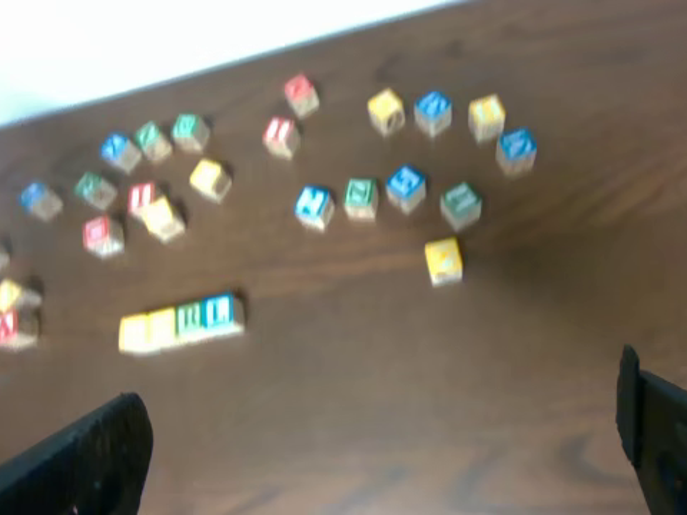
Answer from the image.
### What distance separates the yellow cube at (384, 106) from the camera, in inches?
20.4 in

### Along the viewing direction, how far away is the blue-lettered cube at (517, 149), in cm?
46.9 cm

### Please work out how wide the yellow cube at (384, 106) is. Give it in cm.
4.0 cm

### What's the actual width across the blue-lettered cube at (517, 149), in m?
0.038 m

